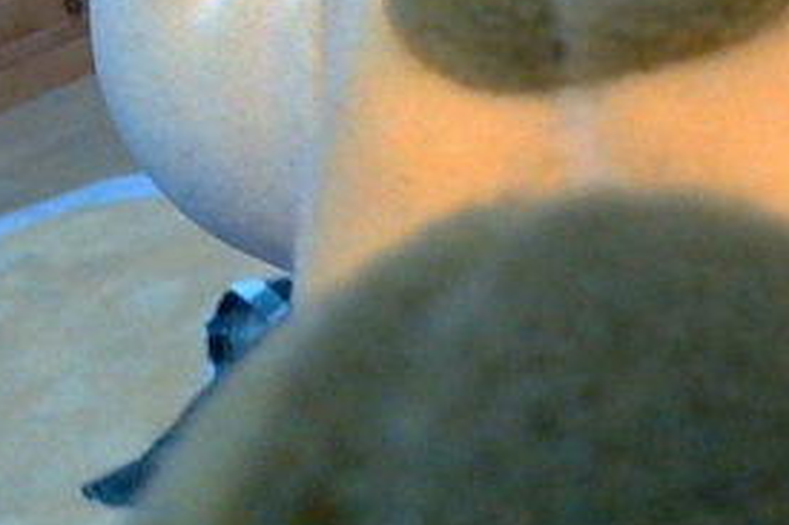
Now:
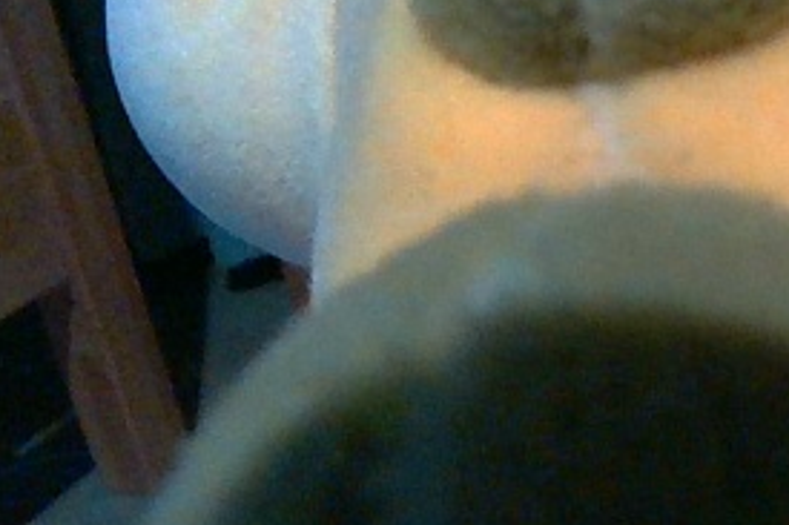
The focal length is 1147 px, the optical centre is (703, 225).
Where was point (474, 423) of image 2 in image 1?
moved
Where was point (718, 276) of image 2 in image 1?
moved
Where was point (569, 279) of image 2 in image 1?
moved
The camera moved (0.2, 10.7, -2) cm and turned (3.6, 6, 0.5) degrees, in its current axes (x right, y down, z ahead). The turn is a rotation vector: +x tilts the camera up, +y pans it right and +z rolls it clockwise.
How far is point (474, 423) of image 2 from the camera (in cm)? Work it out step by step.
Same point in image 1: it moved, so can't triangulate
Depth by eye ~ 7.2 cm
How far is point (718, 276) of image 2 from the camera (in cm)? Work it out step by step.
Same point in image 1: it moved, so can't triangulate
Depth by eye ~ 7.5 cm
